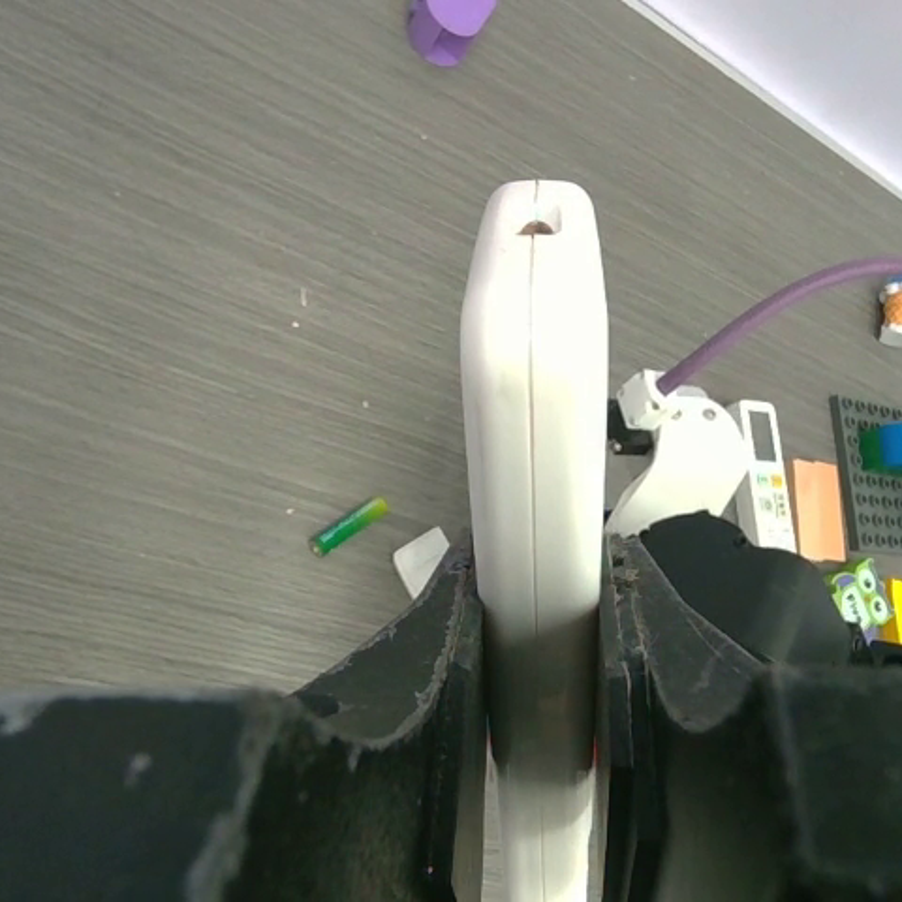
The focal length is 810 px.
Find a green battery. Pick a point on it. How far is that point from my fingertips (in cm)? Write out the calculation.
Where the fingertips would meet: pixel (553, 553), depth ≈ 14.9 cm
Green battery: pixel (374, 508), depth ≈ 42.5 cm
Forward = object depth − fingertip depth = 42.5 − 14.9 = 27.6 cm
Right of the fingertips ≈ -10.0 cm
Down from the fingertips ≈ 1.1 cm
Total distance = √(forward² + right² + down²) = √(27.6² + (-10.0)² + 1.1²) = 29.4 cm
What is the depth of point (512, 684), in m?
0.111
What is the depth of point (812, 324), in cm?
68.0
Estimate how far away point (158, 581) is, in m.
0.369
